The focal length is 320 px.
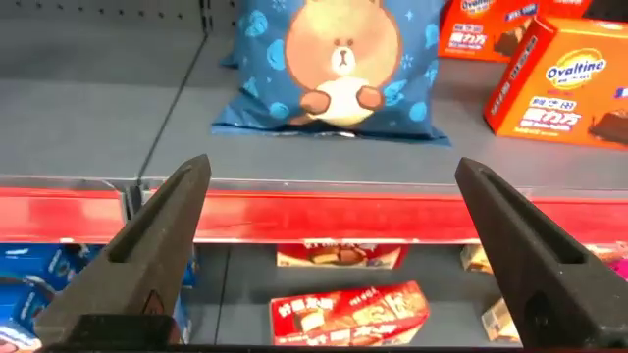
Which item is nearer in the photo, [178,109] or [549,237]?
[549,237]

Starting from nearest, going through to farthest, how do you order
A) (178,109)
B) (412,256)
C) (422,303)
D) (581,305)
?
(581,305) → (178,109) → (422,303) → (412,256)

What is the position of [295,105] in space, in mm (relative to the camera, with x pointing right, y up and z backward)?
(-13, 54, -250)

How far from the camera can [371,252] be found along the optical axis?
0.61m

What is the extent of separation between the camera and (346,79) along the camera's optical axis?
0.800 ft

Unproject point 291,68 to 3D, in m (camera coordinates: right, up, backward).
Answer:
(-0.015, 0.080, -0.240)

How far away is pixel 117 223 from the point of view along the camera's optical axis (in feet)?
0.77

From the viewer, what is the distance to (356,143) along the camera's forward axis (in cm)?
28.7

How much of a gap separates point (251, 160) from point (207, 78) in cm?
14.7

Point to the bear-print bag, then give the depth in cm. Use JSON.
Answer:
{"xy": [338, 64], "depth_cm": 23.9}

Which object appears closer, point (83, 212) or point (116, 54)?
point (83, 212)

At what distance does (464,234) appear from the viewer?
25.9 centimetres

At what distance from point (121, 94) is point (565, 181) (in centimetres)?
41.3

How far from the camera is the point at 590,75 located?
26.7 centimetres

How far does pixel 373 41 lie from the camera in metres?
0.24

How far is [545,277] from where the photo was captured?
2.96 inches

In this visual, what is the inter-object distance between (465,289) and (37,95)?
2.404ft

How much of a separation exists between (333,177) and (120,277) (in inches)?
7.55
